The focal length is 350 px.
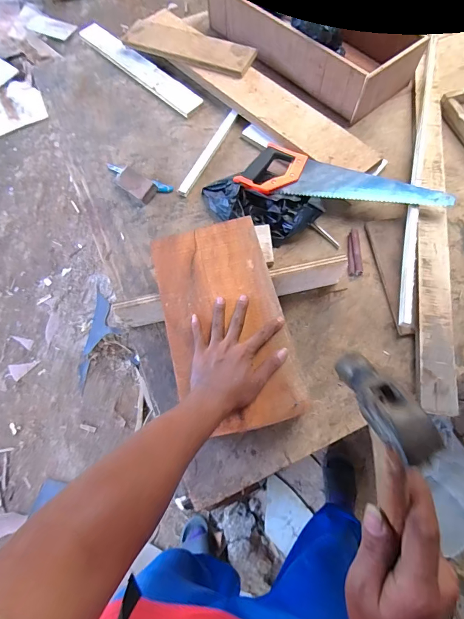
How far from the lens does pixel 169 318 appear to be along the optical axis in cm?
57.6

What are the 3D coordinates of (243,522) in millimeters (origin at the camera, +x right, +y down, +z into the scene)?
(39, 745, 1219)

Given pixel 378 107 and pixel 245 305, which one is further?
pixel 378 107

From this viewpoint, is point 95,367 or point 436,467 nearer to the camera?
point 436,467

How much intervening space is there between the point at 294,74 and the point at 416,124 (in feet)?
1.119

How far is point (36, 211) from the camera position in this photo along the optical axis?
192.8 cm

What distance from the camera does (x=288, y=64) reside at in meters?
0.926

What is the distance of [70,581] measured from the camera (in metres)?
0.242

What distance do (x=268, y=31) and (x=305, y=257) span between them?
25.19 inches

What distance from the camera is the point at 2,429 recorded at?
1.424m

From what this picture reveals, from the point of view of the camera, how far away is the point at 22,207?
6.327ft

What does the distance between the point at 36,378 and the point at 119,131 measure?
3.626 feet

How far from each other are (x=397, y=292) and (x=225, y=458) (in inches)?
17.74

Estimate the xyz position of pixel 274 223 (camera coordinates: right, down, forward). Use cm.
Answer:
(9.1, -18.6, 75.5)

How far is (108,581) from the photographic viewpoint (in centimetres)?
27.8

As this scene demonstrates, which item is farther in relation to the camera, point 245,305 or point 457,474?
point 457,474

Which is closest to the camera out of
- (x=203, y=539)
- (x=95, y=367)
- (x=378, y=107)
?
(x=378, y=107)

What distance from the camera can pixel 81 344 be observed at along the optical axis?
1.538m

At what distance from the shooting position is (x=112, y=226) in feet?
2.546

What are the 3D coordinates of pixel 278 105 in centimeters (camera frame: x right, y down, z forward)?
(11.2, -49.1, 83.9)

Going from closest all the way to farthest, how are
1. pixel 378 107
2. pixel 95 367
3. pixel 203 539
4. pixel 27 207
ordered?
pixel 378 107
pixel 203 539
pixel 95 367
pixel 27 207

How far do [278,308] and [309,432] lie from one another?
0.223 metres

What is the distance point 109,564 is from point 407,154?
938mm
